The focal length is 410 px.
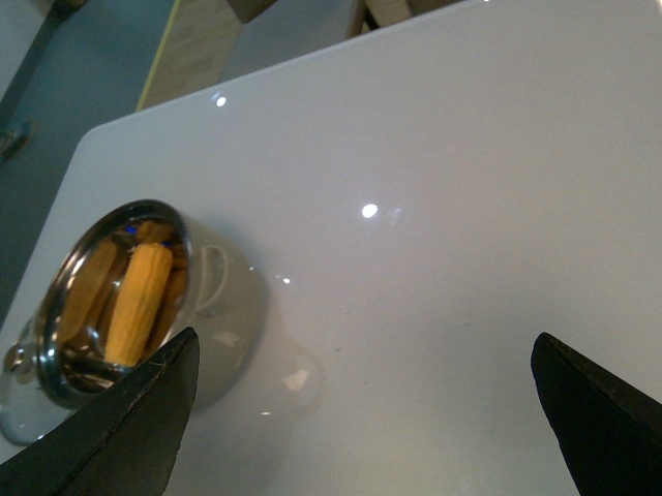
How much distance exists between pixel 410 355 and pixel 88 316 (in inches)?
15.48

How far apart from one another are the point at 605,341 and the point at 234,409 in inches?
15.19

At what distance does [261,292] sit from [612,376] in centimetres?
47.1

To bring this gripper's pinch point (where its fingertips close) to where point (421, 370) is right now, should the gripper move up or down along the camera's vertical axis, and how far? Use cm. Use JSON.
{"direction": "down", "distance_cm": 9.4}

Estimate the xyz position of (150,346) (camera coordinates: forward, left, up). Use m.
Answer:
(0.507, 0.224, -0.116)

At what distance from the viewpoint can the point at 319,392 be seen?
0.446 m

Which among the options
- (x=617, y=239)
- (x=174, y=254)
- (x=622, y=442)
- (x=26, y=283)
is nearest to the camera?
(x=622, y=442)

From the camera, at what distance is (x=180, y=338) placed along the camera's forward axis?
0.093 m

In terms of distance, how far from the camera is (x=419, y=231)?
475mm

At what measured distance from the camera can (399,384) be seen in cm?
41.2

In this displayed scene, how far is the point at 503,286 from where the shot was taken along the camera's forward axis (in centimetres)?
40.8

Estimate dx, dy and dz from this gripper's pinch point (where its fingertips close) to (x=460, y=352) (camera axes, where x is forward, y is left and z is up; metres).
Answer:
(0.299, -0.118, -0.075)

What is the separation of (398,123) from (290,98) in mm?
216

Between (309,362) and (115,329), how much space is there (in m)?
0.235

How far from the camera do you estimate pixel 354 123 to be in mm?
601

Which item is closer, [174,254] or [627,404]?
[627,404]

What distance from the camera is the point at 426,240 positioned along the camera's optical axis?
0.466m

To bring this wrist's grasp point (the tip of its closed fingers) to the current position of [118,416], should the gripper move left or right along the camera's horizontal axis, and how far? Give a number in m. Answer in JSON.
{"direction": "left", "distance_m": 0.044}

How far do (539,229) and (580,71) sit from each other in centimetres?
21.8

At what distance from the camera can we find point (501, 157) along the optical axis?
47.8cm

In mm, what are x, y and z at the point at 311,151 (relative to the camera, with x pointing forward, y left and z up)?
(613, 29, 151)

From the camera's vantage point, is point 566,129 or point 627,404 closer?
point 627,404

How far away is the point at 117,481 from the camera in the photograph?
68 mm

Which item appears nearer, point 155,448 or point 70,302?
point 155,448

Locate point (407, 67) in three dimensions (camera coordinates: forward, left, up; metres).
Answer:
(0.606, -0.112, 0.274)

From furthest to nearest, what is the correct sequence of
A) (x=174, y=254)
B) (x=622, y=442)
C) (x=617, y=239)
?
(x=174, y=254)
(x=617, y=239)
(x=622, y=442)

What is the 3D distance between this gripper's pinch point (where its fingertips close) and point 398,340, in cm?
34.3
